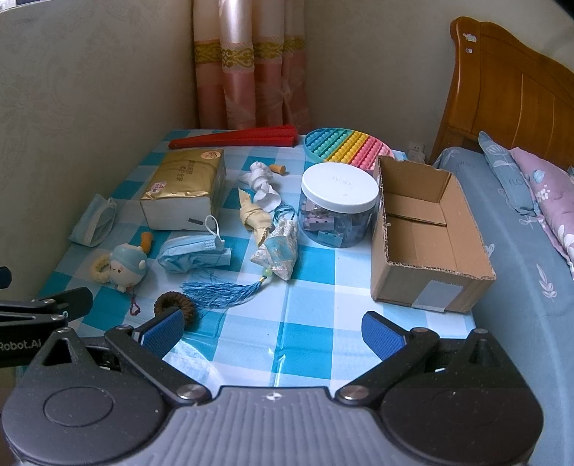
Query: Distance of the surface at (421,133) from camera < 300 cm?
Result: yes
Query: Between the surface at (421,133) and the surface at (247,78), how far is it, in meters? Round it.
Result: 0.93 m
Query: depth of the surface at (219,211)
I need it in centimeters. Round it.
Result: 39 cm
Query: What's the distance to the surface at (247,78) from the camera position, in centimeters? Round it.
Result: 58 cm
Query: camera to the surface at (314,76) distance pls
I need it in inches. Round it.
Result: 42 in
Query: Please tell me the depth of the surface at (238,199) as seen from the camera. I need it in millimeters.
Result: 408 mm
